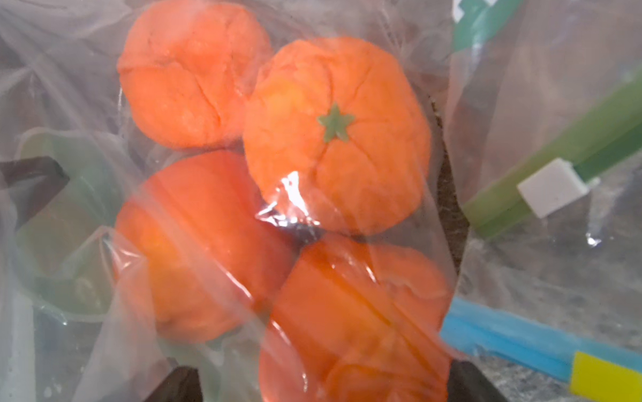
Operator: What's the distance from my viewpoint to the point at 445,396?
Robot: 0.11 meters.
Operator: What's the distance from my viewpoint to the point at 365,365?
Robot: 0.11 meters.
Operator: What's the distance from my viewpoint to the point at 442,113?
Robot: 0.16 meters.
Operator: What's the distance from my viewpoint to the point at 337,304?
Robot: 0.12 meters.
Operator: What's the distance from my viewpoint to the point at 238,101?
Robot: 0.14 meters.
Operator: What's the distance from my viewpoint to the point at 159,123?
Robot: 0.15 meters.
